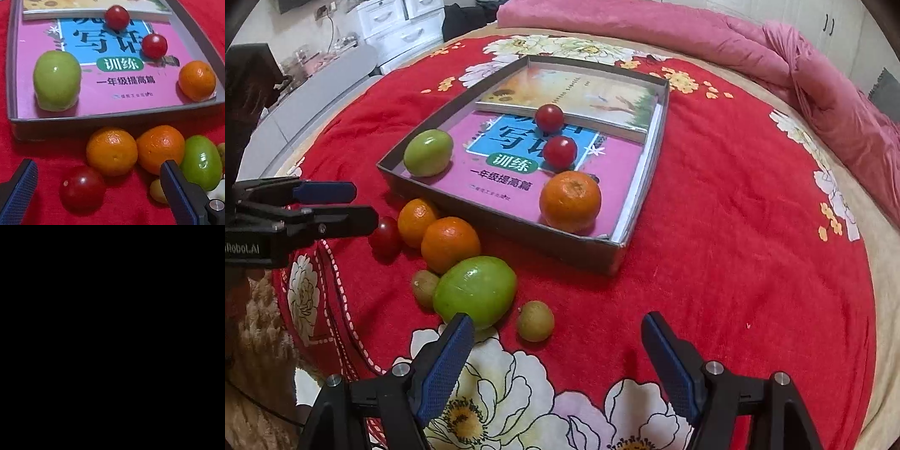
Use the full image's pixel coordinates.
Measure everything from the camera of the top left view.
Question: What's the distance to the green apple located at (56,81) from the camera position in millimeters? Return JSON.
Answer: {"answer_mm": 146}

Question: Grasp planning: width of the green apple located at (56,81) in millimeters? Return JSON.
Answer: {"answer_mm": 35}

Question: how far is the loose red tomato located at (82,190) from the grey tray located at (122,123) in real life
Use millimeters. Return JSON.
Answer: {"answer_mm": 58}

